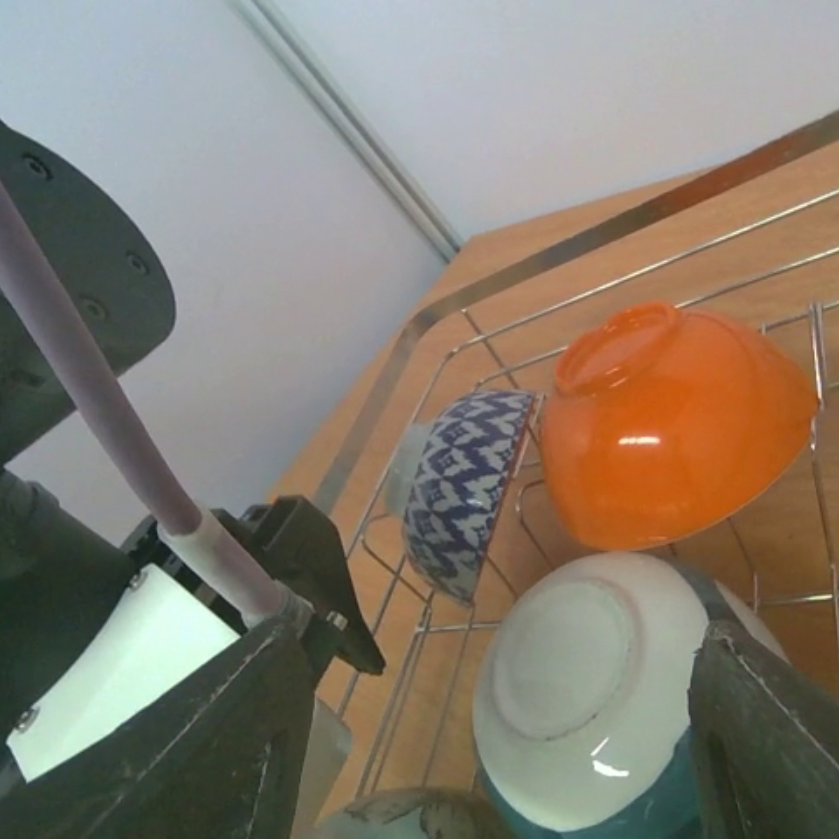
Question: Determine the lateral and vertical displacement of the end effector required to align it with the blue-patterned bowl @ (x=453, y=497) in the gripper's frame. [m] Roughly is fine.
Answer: It's 0.02 meters to the left and 0.09 meters down.

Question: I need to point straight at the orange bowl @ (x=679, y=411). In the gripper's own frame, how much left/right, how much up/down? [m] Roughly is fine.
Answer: To line the gripper up with the orange bowl @ (x=679, y=411) in its own frame, it should move 0.06 meters to the right and 0.03 meters down.

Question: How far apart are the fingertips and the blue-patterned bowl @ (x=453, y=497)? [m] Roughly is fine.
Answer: Roughly 0.21 meters.

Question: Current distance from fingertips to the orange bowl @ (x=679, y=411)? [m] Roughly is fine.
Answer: I'd put it at 0.16 meters.

